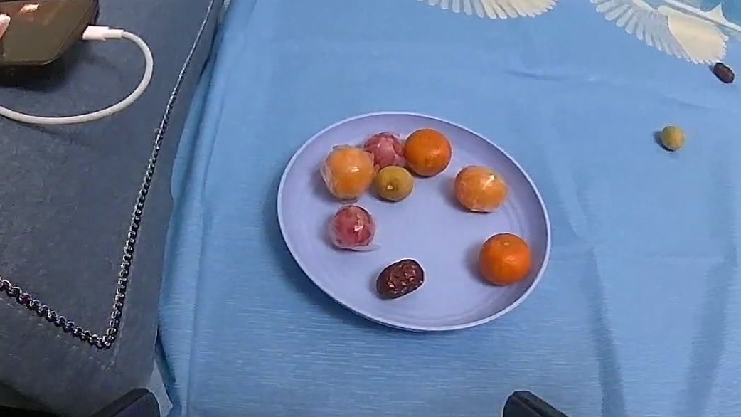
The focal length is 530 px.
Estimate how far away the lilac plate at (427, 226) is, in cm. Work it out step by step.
Real size ≈ 19.9 cm
Edge pixels: (281, 178), (544, 266)
Size in the image = √((544 − 281)² + (266 − 178)²) = 277 px
Distance = focal length × real size / size in the image = 530 × 19.9 / 277 = 38.1 cm
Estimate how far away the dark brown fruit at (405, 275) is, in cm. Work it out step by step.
Real size ≈ 3.4 cm
Edge pixels: (376, 289), (422, 268)
Size in the image = √((422 − 376)² + (289 − 268)²) = 51 px
Distance = focal length × real size / size in the image = 530 × 3.4 / 51 = 35.3 cm
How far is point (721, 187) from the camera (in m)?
0.440
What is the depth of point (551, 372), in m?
0.333
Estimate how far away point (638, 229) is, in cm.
40.4
